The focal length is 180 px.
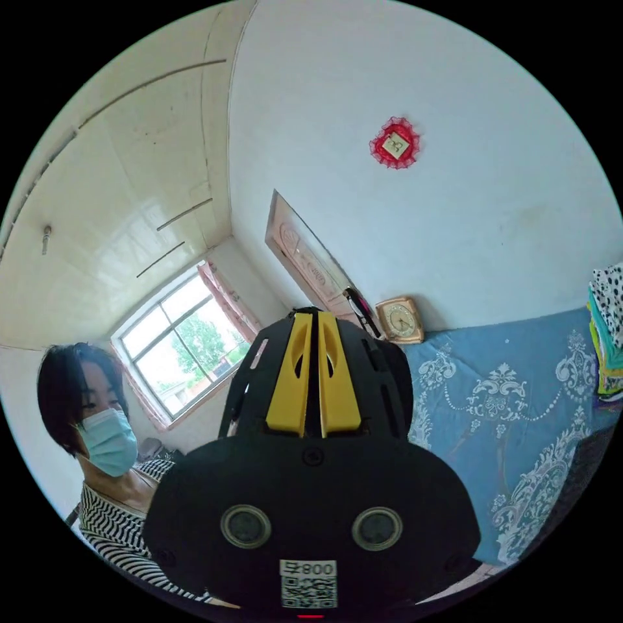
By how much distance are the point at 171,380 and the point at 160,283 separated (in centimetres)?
201.3

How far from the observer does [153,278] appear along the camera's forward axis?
2.643m

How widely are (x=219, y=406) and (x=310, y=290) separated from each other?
2.660 m

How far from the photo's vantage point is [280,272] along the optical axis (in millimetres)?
2721

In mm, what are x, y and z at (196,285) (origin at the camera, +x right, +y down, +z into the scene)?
(-2505, -688, 3405)

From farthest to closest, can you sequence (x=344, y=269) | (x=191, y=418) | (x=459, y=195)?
(x=191, y=418) → (x=344, y=269) → (x=459, y=195)

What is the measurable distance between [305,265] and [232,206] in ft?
6.166

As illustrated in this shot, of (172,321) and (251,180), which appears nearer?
(251,180)

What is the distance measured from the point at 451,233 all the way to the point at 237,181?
2611 millimetres

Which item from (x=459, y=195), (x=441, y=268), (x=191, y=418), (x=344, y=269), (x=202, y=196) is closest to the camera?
(x=459, y=195)

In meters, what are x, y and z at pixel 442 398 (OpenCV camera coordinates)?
(0.568, 0.356, 0.641)

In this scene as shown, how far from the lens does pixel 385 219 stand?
0.928 m

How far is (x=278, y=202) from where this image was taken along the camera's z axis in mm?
1673

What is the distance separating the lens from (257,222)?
2.264 m

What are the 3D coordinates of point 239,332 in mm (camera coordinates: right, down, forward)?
(-1410, 287, 3289)

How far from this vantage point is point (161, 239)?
2.076m

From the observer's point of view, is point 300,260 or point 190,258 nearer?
point 300,260

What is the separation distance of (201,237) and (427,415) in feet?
12.876

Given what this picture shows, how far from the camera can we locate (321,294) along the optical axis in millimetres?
2316

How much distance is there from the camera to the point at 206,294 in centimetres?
344.1

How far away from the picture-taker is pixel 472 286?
2.375 feet

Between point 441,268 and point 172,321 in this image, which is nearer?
point 441,268

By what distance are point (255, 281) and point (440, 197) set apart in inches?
133.96
